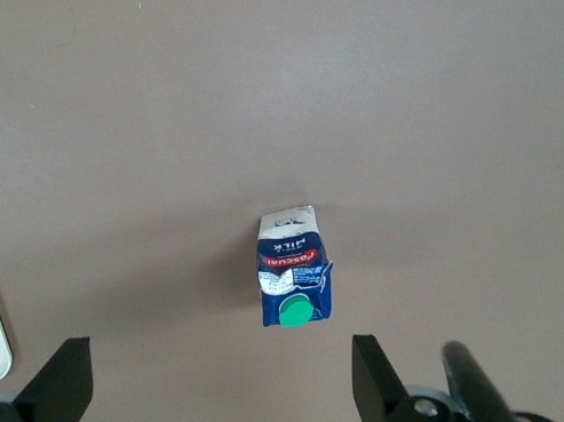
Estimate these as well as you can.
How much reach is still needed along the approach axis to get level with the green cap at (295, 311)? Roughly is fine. 10 inches.
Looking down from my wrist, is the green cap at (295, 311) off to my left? No.
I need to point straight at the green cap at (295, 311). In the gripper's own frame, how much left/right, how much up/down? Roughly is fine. 2 inches to the right and 4 inches down.
